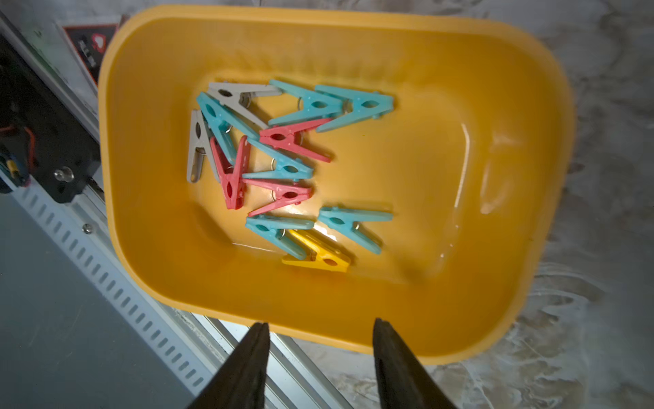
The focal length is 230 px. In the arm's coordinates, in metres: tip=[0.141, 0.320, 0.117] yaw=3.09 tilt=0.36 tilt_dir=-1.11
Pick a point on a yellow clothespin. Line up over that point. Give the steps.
Yellow clothespin: pixel (328, 257)
Where the gripper would land: (344, 251)
Offset right in the picture ≈ -0.013 m
Offset up in the picture ≈ -0.004 m
Picture right, in the arm's axes = (cos(yaw), sin(yaw)) = (cos(3.09), sin(3.09)) = (-0.999, 0.052)
Picture up, in the arm's axes = (-sin(yaw), cos(yaw)) = (-0.052, -0.999)
Move = offset right * picture right + offset up * picture up = -0.013 * (-0.999, 0.052) + (-0.004) * (-0.052, -0.999) = (0.013, 0.003) m
Goal = tip + move = (0.141, 0.320) + (0.013, 0.003) = (0.154, 0.323) m
Distance to move = sqrt(0.013^2 + 0.003^2) = 0.013 m
Lined up to begin with (within 0.02 m)? 0.013 < 0.02, so yes
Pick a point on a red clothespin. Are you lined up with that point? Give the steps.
Red clothespin: pixel (280, 137)
Where the gripper would land: (344, 251)
Offset right in the picture ≈ -0.050 m
Offset up in the picture ≈ 0.084 m
Picture right, in the arm's axes = (cos(yaw), sin(yaw)) = (cos(3.09), sin(3.09)) = (-0.999, 0.052)
Picture up, in the arm's axes = (-sin(yaw), cos(yaw)) = (-0.052, -0.999)
Move = offset right * picture right + offset up * picture up = -0.050 * (-0.999, 0.052) + 0.084 * (-0.052, -0.999) = (0.046, -0.087) m
Goal = tip + move = (0.141, 0.320) + (0.046, -0.087) = (0.187, 0.233) m
Distance to move = sqrt(0.046^2 + (-0.087)^2) = 0.098 m
Lined up (within 0.02 m)? 0.098 >= 0.02, so no
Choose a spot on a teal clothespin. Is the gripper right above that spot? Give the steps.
Teal clothespin: pixel (269, 226)
Where the gripper would land: (344, 251)
Offset right in the picture ≈ -0.061 m
Offset up in the picture ≈ 0.018 m
Picture right, in the arm's axes = (cos(yaw), sin(yaw)) = (cos(3.09), sin(3.09)) = (-0.999, 0.052)
Picture up, in the arm's axes = (-sin(yaw), cos(yaw)) = (-0.052, -0.999)
Move = offset right * picture right + offset up * picture up = -0.061 * (-0.999, 0.052) + 0.018 * (-0.052, -0.999) = (0.060, -0.021) m
Goal = tip + move = (0.141, 0.320) + (0.060, -0.021) = (0.201, 0.299) m
Distance to move = sqrt(0.060^2 + (-0.021)^2) = 0.064 m
Lined up (within 0.02 m)? 0.064 >= 0.02, so no
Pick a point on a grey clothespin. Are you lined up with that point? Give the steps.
Grey clothespin: pixel (230, 94)
Where the gripper would land: (344, 251)
Offset right in the picture ≈ -0.090 m
Offset up in the picture ≈ 0.114 m
Picture right, in the arm's axes = (cos(yaw), sin(yaw)) = (cos(3.09), sin(3.09)) = (-0.999, 0.052)
Picture up, in the arm's axes = (-sin(yaw), cos(yaw)) = (-0.052, -0.999)
Move = offset right * picture right + offset up * picture up = -0.090 * (-0.999, 0.052) + 0.114 * (-0.052, -0.999) = (0.084, -0.119) m
Goal = tip + move = (0.141, 0.320) + (0.084, -0.119) = (0.225, 0.201) m
Distance to move = sqrt(0.084^2 + (-0.119)^2) = 0.146 m
Lined up (within 0.02 m)? 0.146 >= 0.02, so no
